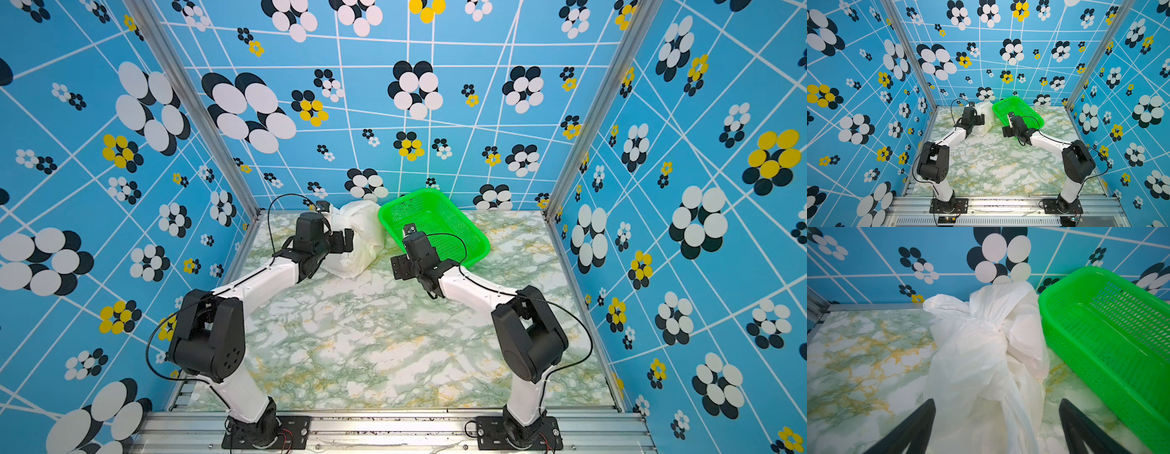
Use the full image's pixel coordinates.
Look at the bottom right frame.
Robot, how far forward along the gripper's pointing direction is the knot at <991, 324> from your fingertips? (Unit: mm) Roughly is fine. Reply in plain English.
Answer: Close to 86 millimetres.
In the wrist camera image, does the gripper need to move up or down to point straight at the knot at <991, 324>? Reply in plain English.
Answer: It's up.
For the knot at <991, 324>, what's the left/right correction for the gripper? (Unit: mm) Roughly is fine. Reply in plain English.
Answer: Looks like 4 millimetres left.
